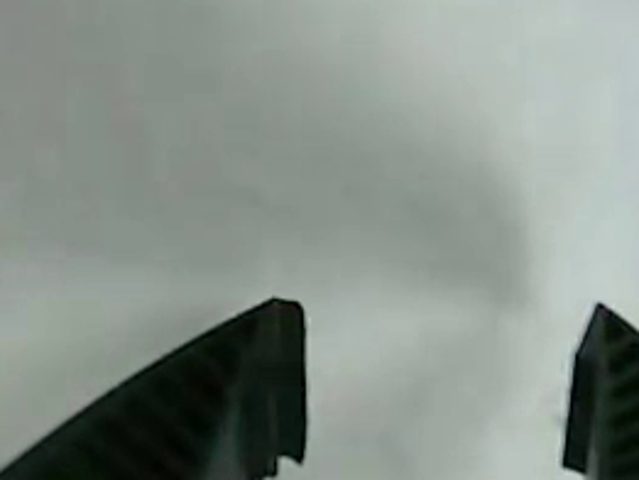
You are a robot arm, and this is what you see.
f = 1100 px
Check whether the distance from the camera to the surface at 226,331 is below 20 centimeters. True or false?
True
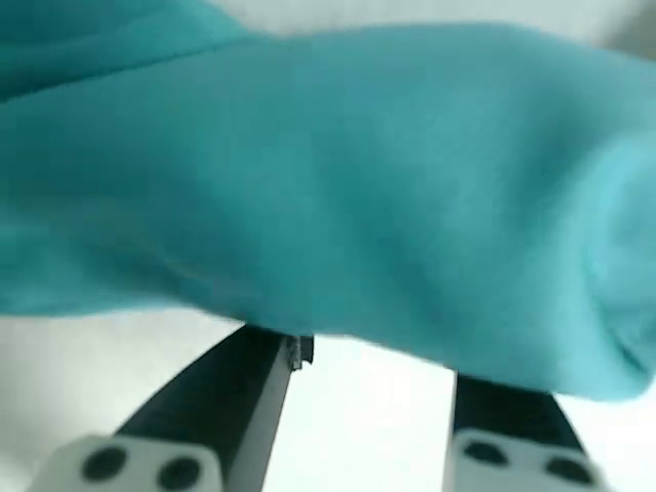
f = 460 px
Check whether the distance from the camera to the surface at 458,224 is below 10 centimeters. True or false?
True
